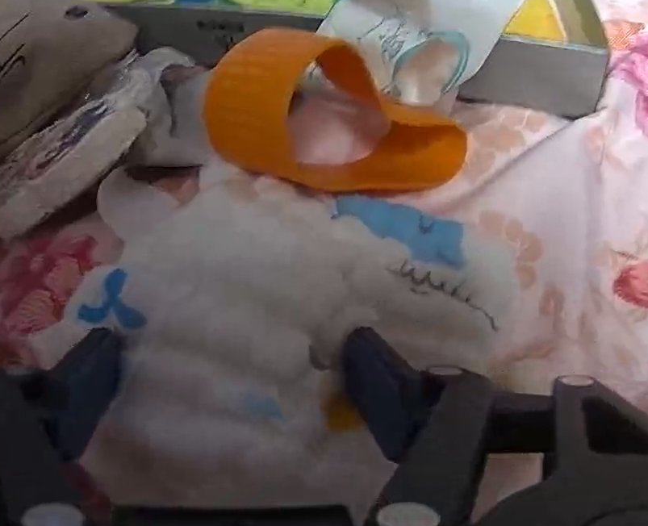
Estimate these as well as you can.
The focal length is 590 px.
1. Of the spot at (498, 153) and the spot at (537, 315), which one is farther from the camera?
the spot at (498, 153)
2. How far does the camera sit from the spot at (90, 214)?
214 millimetres
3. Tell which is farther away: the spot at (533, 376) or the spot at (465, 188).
the spot at (465, 188)
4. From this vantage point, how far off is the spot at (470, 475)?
70 millimetres
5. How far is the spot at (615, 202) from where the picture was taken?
245 millimetres
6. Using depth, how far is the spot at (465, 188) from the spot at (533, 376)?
91 millimetres
